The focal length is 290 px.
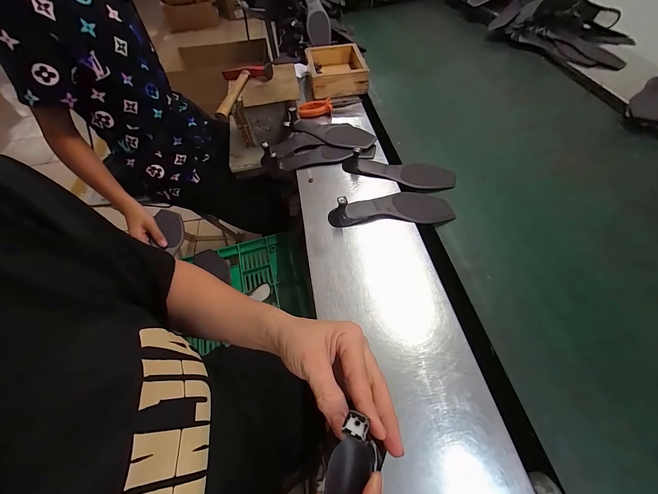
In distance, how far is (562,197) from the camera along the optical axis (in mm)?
560

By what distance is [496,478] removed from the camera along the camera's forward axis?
306mm

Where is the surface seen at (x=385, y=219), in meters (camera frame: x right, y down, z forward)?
(0.103, -0.049, 0.523)

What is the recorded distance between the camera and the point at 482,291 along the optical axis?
0.451 metres

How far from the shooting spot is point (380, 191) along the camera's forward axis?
1.842 feet

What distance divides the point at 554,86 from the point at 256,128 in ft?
2.809

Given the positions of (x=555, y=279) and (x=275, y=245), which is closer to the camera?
(x=555, y=279)

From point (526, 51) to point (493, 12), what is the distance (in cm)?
30.2

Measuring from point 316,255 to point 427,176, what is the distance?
29.5 centimetres

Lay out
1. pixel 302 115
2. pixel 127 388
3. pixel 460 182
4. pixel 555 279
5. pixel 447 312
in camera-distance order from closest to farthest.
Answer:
pixel 127 388 → pixel 447 312 → pixel 555 279 → pixel 460 182 → pixel 302 115

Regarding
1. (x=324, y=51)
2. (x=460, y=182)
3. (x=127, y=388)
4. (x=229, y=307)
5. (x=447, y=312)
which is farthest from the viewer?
(x=324, y=51)

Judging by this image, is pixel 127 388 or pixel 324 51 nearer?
pixel 127 388

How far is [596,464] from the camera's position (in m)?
0.326

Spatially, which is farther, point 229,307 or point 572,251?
point 572,251

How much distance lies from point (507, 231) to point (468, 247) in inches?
3.53

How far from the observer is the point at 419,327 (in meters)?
0.402

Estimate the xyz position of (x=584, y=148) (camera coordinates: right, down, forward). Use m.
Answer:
(0.570, -0.219, 0.642)

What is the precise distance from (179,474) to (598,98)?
41.80 inches

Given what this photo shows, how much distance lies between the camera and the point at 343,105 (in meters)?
0.747

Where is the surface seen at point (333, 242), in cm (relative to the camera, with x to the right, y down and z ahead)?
(0.8, -0.8, 50.7)

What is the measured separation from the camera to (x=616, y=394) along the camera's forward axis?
0.376 m

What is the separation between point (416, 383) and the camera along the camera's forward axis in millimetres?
363
